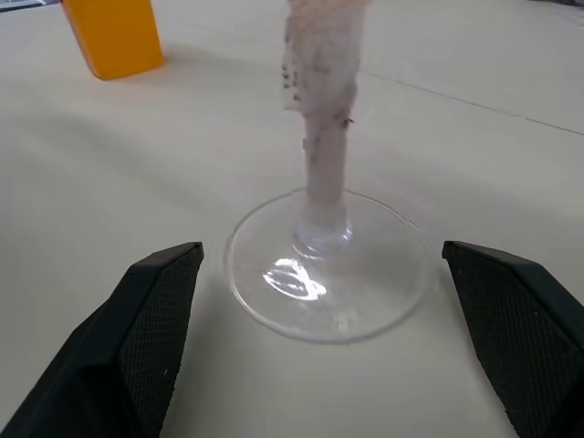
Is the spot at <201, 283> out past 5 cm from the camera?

yes

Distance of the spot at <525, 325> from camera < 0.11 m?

yes

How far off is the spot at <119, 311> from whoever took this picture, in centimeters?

6.3 cm

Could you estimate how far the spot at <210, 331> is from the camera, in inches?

4.0 in

